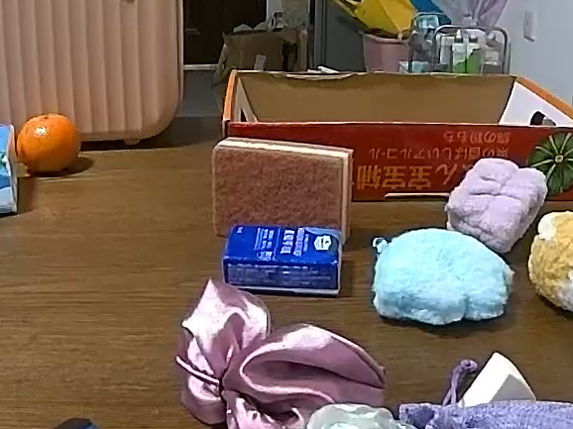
From the viewpoint of this photo, the sponge located at x=266, y=182 is 52.8 cm away.
Looking through the camera, the cardboard box located at x=414, y=133 is about 60.4 cm away.
Depth-wise, of the blue carton located at x=266, y=258 and the pink case located at x=35, y=12, the nearer is the blue carton.
The estimated length of the blue carton located at x=266, y=258 is 7.3 cm.
